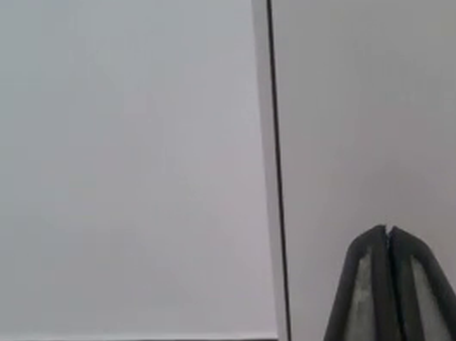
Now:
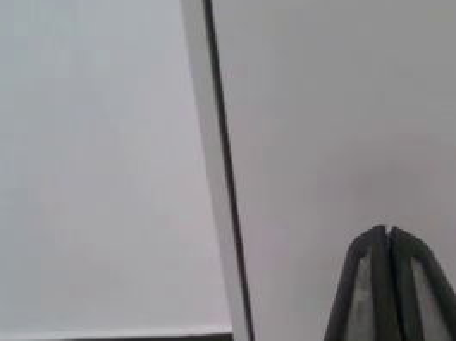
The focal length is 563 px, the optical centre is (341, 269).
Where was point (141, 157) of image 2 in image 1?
[207, 209]
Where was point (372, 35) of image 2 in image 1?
[377, 190]
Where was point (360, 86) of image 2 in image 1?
[370, 214]
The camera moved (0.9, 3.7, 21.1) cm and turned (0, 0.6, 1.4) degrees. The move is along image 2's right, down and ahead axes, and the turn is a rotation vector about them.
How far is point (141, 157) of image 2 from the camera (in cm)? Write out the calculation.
Same point in image 1: (207, 209)
Lens distortion: small
Without the rotation = (207, 209) rotated by (0, -0.6, -1.4) degrees = (199, 212)
Disparity in x = 199 - 141 = 58 px
Pixels from centre = 199 - 341 = -142 px
Depth = (focal length × move right - pixels from centre × move ahead) / disparity = (563 × 0.9 - (-142) × 21.1) / 58 = (506.7 - (-2996.2)) / 58 = 3502.9 / 58 = 60.4 cm
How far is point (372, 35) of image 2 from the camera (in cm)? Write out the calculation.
Same point in image 1: (377, 190)
Lens distortion: small
Without the rotation = (377, 190) rotated by (0, -0.6, -1.4) degrees = (369, 189)
Disparity in y = 189 - 35 = 154 px
Pixels from centre = 189 - 269 = -80 px
Depth = (focal length × move down - pixels from centre × move ahead) / disparity = (563 × 3.7 - (-80) × 21.1) / 154 = (2083.1 - (-1688)) / 154 = 3771.1 / 154 = 24.5 cm
